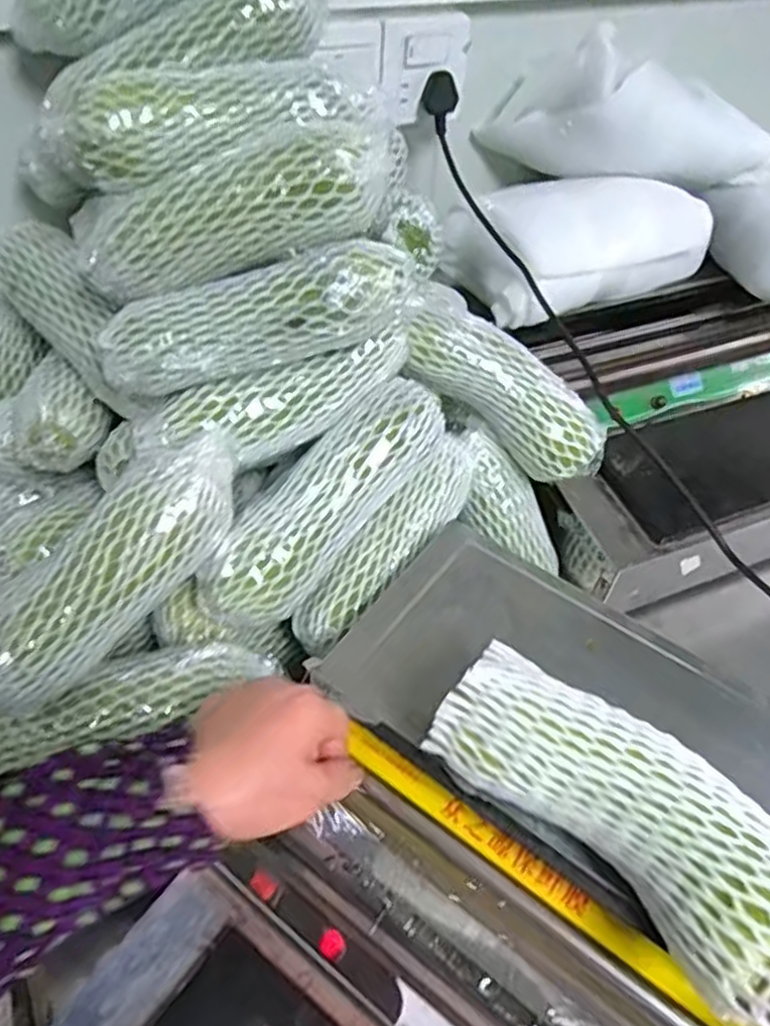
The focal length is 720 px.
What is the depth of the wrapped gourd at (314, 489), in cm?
54.1
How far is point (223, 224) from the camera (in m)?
0.471
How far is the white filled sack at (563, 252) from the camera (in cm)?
76.9
